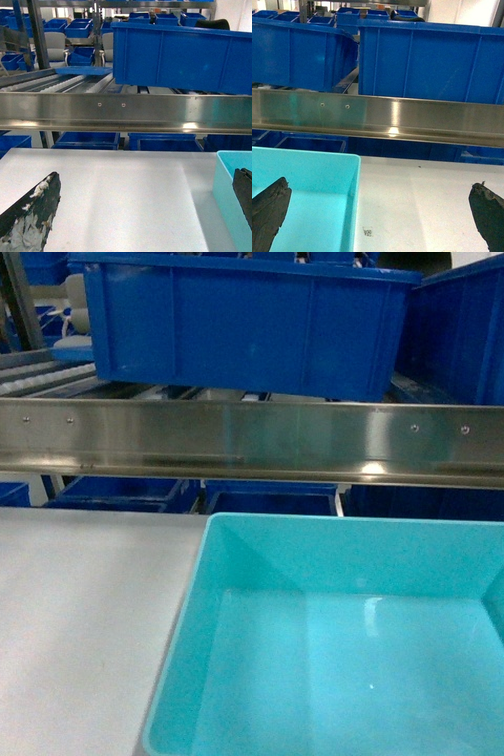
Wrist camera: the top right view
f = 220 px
- gripper-frame vertical shift to the small printed marker @ (368, 231) (cm): down: 27.0
